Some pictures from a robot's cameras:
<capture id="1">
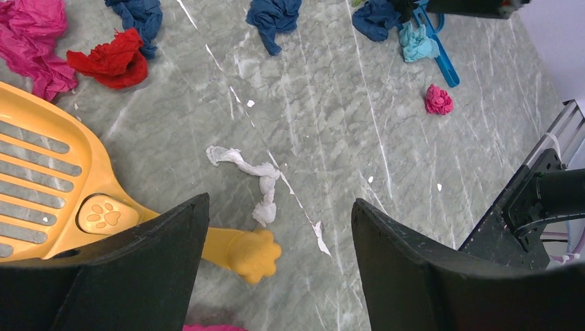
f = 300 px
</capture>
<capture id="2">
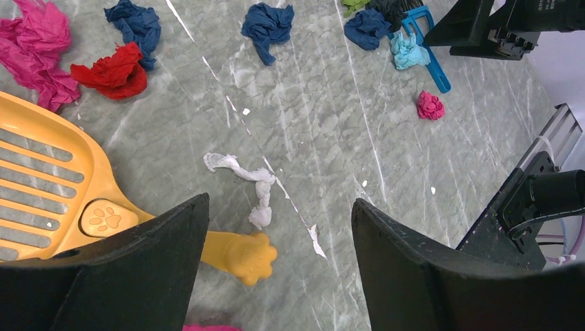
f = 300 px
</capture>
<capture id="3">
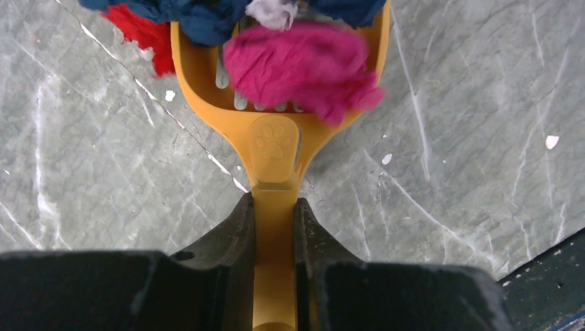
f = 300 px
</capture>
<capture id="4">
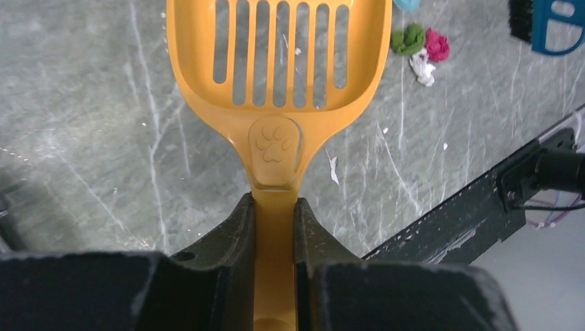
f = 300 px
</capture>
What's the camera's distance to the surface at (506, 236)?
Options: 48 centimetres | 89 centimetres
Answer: 48 centimetres
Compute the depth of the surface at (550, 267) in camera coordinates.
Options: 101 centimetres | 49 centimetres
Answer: 49 centimetres
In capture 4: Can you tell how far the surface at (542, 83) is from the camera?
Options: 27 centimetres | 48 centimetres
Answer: 48 centimetres
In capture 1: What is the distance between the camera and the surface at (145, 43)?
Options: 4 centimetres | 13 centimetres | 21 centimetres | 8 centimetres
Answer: 21 centimetres
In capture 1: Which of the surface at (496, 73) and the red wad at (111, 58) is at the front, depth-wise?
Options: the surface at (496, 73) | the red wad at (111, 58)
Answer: the red wad at (111, 58)
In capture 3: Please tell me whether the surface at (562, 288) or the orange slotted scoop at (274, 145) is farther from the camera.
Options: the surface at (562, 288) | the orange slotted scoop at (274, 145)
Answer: the surface at (562, 288)
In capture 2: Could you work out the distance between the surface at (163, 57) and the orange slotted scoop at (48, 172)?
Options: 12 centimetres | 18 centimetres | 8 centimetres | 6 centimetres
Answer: 12 centimetres
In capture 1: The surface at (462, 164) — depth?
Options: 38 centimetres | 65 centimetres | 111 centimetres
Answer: 38 centimetres
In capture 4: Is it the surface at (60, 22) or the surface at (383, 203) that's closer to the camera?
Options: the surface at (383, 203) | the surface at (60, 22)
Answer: the surface at (60, 22)
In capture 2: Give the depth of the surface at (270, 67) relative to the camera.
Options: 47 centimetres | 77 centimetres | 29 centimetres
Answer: 29 centimetres
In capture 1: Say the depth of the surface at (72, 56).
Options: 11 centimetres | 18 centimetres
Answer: 18 centimetres
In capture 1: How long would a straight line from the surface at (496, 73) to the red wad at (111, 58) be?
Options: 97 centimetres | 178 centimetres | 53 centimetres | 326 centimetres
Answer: 53 centimetres
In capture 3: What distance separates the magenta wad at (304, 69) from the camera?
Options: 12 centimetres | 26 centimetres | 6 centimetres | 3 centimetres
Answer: 12 centimetres
